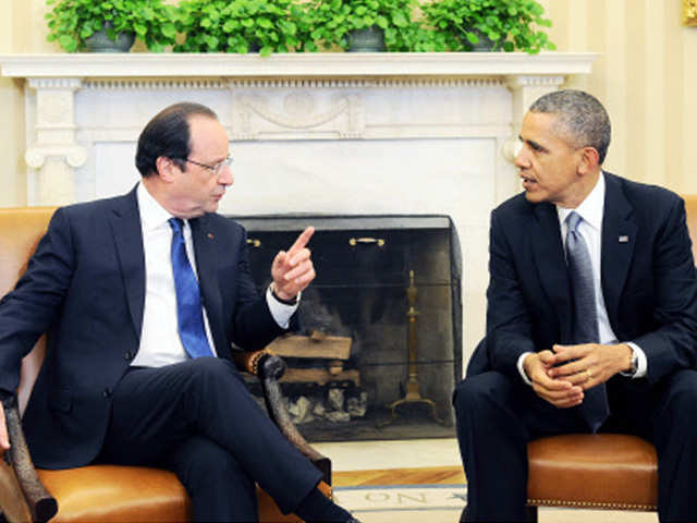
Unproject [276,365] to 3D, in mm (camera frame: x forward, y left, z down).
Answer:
(2262, 175, 252)

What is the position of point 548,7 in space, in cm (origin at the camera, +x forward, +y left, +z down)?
(412, -88, -112)

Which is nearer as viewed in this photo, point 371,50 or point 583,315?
point 583,315

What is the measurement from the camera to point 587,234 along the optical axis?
2344mm

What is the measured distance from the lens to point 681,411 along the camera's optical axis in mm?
2049

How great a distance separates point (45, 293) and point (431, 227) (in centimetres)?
206

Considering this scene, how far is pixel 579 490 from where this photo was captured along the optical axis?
2066mm

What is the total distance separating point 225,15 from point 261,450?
2.26 m

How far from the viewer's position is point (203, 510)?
1875mm

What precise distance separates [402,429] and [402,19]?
1711mm

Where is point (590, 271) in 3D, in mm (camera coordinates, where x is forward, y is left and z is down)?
(2303, -598, 26)

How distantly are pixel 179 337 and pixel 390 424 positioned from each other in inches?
74.7

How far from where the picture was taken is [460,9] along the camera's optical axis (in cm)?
381

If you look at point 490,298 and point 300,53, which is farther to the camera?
point 300,53

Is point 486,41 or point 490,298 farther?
point 486,41

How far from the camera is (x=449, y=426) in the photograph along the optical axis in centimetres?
403

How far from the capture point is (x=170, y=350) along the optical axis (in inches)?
88.5

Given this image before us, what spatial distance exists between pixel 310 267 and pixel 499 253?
1.76ft

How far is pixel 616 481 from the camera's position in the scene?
2.05 meters

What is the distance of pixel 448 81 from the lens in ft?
13.2

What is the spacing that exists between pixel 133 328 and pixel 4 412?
355 mm
